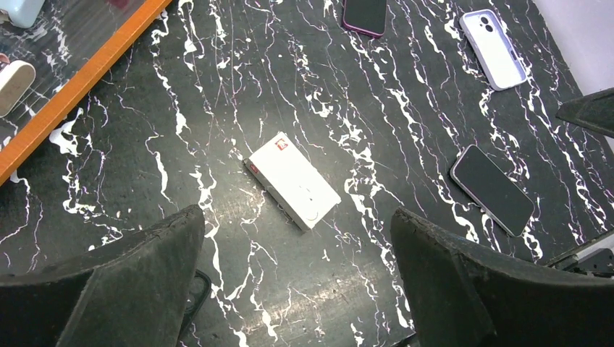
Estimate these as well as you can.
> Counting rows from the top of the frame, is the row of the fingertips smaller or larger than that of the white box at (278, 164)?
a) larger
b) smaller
a
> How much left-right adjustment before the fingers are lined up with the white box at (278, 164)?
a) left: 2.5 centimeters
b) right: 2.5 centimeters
a
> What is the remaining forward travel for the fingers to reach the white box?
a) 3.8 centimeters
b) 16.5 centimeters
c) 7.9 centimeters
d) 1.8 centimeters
b
